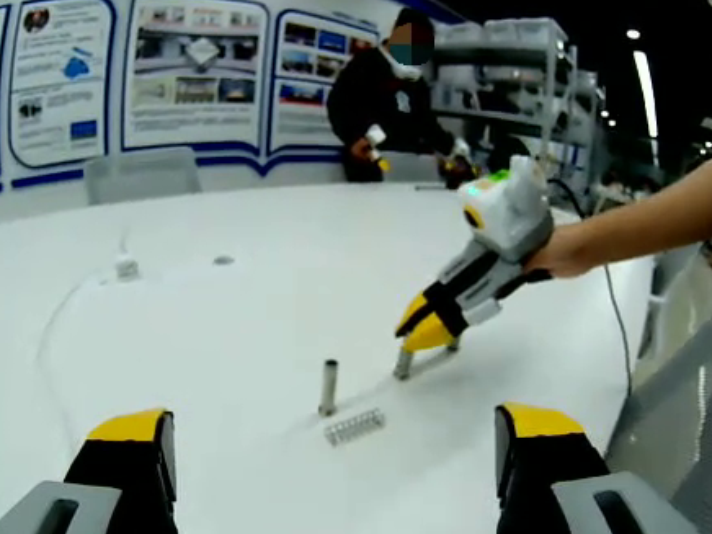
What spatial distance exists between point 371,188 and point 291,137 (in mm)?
1323

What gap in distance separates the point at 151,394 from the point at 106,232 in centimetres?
55.0

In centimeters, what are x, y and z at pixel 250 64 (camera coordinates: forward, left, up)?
(196.9, 69.2, 136.7)

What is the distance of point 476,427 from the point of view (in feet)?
0.943

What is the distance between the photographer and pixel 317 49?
221.9cm

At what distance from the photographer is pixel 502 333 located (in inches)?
17.44

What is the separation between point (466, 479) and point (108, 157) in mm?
1190

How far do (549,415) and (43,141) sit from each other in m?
2.344

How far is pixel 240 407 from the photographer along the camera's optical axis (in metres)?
0.283

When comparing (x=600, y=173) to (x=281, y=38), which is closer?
(x=281, y=38)

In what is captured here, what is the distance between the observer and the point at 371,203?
109.6cm

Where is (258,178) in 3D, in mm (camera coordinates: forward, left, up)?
(2372, 698, 636)

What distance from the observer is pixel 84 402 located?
0.762ft

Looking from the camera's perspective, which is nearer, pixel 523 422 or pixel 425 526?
pixel 523 422

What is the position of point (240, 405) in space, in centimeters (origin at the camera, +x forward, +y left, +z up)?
(28.5, 10.2, -12.8)

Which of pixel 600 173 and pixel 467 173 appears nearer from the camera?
pixel 467 173

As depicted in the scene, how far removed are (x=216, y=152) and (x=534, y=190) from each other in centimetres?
224.0

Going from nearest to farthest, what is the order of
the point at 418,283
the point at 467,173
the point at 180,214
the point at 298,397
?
the point at 298,397 < the point at 418,283 < the point at 180,214 < the point at 467,173

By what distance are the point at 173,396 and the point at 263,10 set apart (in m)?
2.484

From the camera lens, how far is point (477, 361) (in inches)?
15.12

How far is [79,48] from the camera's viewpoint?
1201 mm

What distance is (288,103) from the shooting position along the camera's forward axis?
226.4cm

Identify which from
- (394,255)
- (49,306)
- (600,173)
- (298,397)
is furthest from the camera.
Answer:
(600,173)
